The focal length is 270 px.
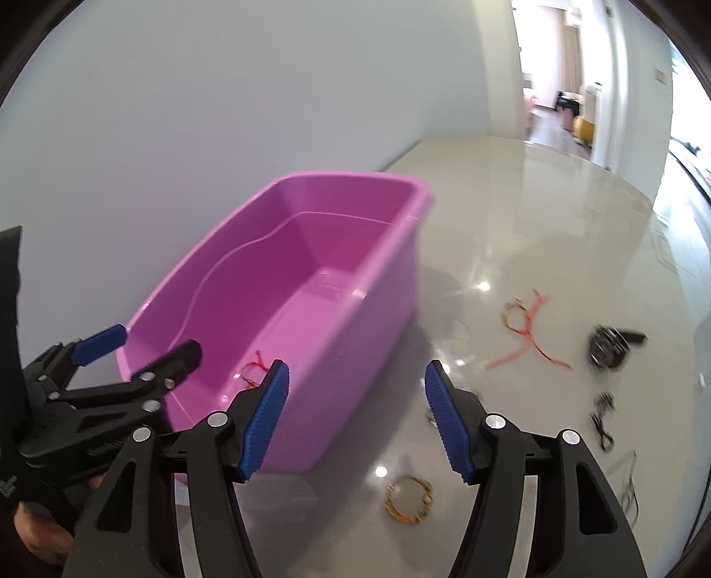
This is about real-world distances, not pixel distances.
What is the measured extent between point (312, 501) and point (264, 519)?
0.072 meters

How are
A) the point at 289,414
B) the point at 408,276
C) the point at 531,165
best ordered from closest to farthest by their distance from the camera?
1. the point at 289,414
2. the point at 408,276
3. the point at 531,165

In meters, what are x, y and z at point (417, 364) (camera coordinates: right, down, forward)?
(0.078, 0.078, 0.340)

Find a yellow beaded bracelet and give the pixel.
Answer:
(409, 498)

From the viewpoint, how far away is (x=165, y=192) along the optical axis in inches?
12.33

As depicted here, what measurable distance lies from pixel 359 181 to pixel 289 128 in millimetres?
266

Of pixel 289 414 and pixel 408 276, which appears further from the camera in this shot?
pixel 408 276

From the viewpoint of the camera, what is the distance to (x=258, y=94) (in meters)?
0.356

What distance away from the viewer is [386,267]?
0.201m

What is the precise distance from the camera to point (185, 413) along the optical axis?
260 millimetres

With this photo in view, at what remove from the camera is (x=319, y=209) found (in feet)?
1.250

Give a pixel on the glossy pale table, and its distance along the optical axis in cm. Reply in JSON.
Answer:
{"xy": [511, 213], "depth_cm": 47.9}

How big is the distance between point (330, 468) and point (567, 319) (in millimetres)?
381

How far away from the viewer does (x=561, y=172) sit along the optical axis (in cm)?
55.0

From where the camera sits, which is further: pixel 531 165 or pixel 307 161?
pixel 531 165

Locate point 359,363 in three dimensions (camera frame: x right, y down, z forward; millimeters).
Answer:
(3, 56, 255)

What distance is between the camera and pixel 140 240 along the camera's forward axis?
1.007 feet

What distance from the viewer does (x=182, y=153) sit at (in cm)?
30.8

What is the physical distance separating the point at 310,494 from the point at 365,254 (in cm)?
33.3
